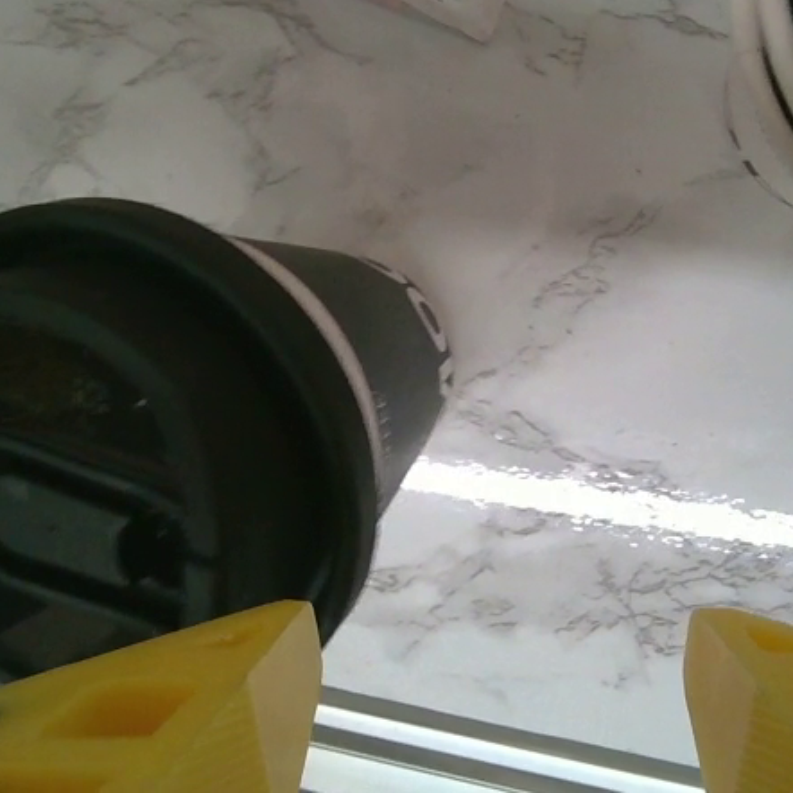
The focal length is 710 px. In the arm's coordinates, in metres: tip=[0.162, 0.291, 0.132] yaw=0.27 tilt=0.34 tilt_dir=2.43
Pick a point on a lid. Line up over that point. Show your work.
Lid: at (88, 418)
Where the gripper would land: (585, 418)
Gap right in the picture ≈ -0.059 m
Gap up in the picture ≈ 0.028 m
Picture right, in the arm's axes = (cos(yaw), sin(yaw)) = (cos(0.27), sin(0.27)) = (0.964, 0.267)
Picture up, in the arm's axes = (-sin(yaw), cos(yaw)) = (-0.267, 0.964)
Move = gap right × picture right + gap up × picture up = -0.059 × (0.964, 0.267) + 0.028 × (-0.267, 0.964) = (-0.064, 0.011) m
Goal = tip + move = (0.162, 0.291) + (-0.064, 0.011) = (0.098, 0.302) m
Distance to move = √((-0.064)² + 0.011²) = 0.065 m
Lined up before moving (within 0.02 m)? 0.065 ≥ 0.02, so no
